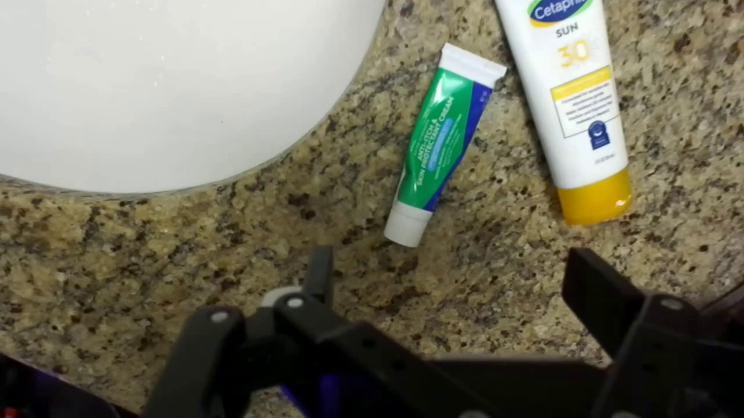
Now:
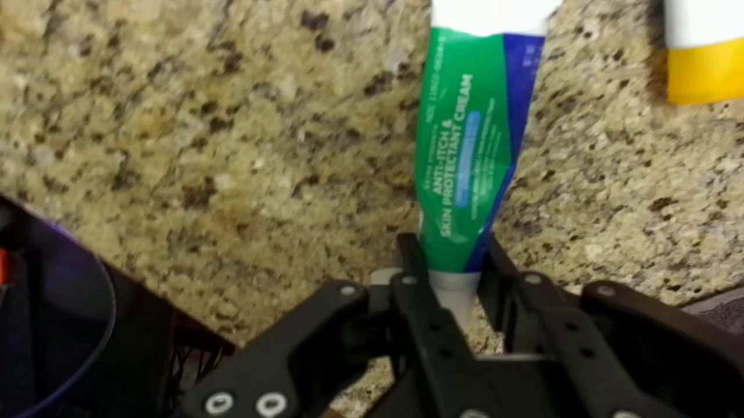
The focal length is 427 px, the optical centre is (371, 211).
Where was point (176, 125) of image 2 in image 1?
[193, 290]
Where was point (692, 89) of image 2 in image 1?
[578, 215]
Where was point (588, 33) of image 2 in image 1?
[499, 180]
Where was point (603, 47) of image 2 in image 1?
[512, 187]
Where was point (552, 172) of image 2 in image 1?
[495, 277]
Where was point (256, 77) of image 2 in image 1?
[256, 245]
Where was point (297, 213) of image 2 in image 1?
hidden
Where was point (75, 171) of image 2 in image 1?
[106, 341]
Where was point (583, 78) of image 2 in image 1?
[503, 209]
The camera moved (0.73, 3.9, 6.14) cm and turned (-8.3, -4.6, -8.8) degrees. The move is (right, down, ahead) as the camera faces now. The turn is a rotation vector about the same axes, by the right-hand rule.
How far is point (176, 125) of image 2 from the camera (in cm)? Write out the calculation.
In image 1: (193, 290)
Lens distortion: small
With the camera's turn undone = (193, 290) rotated by (8.3, 4.6, 8.8) degrees = (229, 202)
Disparity in y = 202 - 125 = 77 px
Pixels from centre = 202 - 211 = -9 px
Depth = (focal length * move down - pixels from centre * move ahead) / disparity = (427 * 3.9 - (-9) * 6.14) / 77 = (1665.3 - (-55.26)) / 77 = 1720.56 / 77 = 22.3 cm
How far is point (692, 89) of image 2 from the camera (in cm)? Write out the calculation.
In image 1: (578, 215)
Lens distortion: small
With the camera's turn undone = (578, 215) rotated by (8.3, 4.6, 8.8) degrees = (625, 188)
Disparity in y = 188 - 89 = 99 px
Pixels from centre = 188 - 211 = -23 px
Depth = (focal length * move down - pixels from centre * move ahead) / disparity = (427 * 3.9 - (-23) * 6.14) / 99 = (1665.3 - (-141.22)) / 99 = 1806.52 / 99 = 18.2 cm
